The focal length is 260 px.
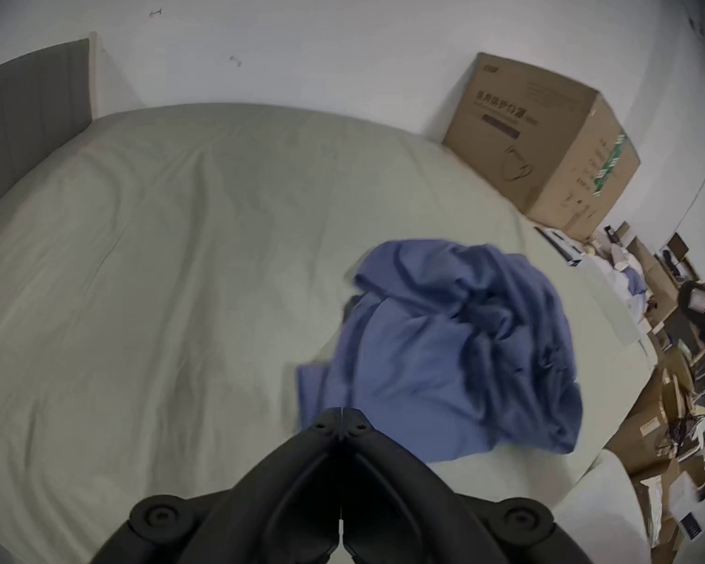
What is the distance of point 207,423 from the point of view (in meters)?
0.148

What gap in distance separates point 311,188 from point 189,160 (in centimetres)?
23.6

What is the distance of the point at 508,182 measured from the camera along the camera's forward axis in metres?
0.761

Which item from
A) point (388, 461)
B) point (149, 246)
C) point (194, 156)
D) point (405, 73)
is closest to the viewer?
point (388, 461)

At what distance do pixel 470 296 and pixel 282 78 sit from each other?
0.980m

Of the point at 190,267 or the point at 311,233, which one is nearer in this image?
the point at 190,267

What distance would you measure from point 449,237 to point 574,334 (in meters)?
0.292

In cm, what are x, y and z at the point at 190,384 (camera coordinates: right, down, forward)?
(-12.0, 7.5, 16.2)

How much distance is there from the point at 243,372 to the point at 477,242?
42.3 centimetres

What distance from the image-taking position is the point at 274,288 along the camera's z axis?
24.5cm

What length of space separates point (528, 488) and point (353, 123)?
3.321 feet

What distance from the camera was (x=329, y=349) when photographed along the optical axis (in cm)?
21.8

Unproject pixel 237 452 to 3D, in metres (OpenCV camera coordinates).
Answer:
(-0.077, 0.114, 0.141)

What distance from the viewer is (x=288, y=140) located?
534 millimetres

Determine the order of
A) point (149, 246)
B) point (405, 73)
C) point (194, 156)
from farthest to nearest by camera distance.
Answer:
point (405, 73) > point (194, 156) > point (149, 246)

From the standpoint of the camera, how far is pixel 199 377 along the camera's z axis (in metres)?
0.167

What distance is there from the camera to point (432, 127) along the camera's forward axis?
1025 mm

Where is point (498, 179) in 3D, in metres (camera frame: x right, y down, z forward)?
(0.514, -0.368, 0.798)

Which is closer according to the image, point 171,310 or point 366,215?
point 171,310

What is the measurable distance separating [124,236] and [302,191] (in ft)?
0.847

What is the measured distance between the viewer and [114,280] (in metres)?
0.193

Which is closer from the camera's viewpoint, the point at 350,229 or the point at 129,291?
the point at 129,291

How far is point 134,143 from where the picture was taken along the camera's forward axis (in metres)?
0.402
